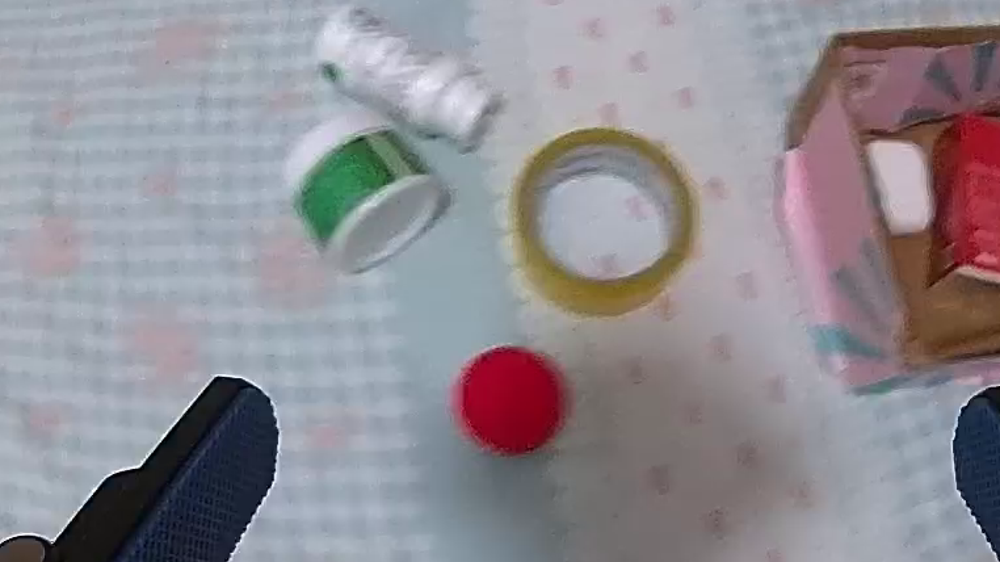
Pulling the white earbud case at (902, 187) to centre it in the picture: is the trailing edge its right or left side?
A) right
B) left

A

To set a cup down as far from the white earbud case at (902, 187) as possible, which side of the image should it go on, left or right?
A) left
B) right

A

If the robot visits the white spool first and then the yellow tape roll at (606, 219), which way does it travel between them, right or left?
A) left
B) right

B

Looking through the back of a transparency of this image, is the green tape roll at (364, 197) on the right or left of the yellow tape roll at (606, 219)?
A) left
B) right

B

